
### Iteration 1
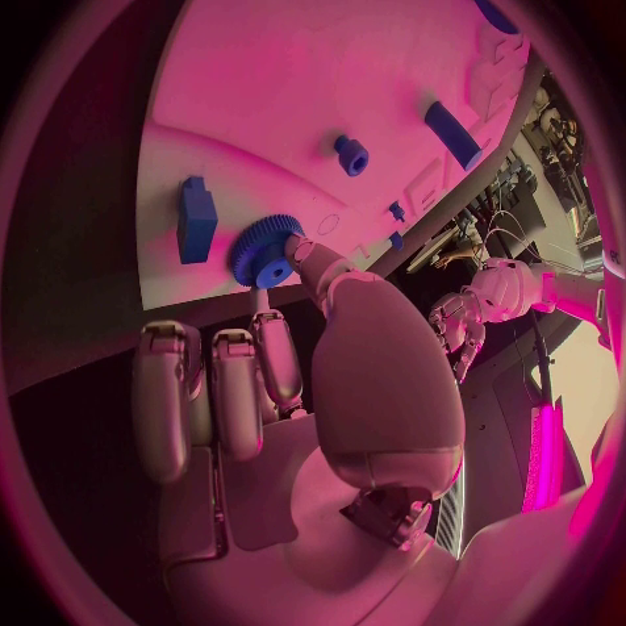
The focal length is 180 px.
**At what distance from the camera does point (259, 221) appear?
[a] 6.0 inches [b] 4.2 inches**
b

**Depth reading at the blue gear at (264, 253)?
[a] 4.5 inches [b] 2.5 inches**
a

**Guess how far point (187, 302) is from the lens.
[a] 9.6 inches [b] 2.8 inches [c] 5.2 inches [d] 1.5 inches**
c


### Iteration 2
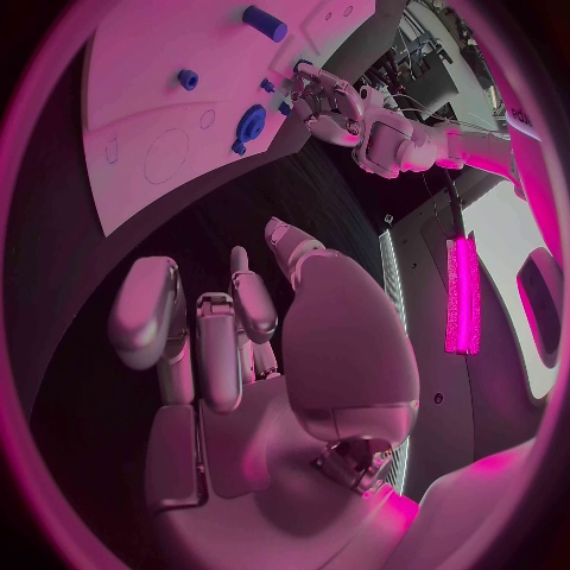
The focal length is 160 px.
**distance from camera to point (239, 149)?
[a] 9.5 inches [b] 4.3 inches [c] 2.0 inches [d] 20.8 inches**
a

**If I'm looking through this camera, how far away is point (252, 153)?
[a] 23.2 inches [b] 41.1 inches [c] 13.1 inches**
c

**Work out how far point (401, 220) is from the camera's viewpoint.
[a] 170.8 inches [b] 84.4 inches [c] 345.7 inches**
b

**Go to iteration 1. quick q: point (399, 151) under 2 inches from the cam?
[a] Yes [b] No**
b

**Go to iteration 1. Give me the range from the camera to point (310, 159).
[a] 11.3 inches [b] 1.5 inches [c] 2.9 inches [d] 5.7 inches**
c


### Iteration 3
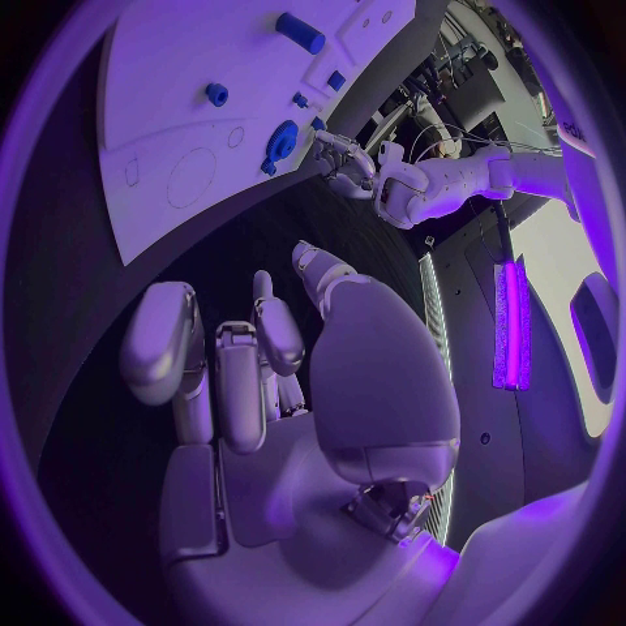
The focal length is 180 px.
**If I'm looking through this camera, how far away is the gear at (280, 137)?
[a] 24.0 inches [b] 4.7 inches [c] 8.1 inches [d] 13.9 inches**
c

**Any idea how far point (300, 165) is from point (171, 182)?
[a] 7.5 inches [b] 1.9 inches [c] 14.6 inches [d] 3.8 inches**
c

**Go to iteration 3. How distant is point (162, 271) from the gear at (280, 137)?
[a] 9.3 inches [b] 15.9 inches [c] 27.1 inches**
a

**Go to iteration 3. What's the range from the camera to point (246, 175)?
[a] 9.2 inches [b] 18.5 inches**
a

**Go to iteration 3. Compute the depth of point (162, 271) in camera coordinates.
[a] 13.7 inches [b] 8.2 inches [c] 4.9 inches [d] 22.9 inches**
b

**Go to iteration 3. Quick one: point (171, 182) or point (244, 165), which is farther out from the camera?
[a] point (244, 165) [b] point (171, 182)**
a

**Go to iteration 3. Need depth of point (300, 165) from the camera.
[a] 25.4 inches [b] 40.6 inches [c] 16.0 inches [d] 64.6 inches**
c

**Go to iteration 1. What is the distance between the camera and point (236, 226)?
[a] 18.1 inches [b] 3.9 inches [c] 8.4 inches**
b

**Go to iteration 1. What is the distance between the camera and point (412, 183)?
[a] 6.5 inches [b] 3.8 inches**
a

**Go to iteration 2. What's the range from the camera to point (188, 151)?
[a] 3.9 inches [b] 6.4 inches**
b

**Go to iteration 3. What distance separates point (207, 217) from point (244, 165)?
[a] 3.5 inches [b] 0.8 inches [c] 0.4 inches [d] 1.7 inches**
a

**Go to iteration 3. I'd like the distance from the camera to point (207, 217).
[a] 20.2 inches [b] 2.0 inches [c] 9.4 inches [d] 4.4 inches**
c

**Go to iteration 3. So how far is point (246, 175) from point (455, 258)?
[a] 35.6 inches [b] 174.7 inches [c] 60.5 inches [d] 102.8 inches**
d

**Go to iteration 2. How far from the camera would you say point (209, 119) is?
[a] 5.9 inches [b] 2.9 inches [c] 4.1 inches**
a

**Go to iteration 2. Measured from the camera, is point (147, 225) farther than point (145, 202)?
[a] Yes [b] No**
a

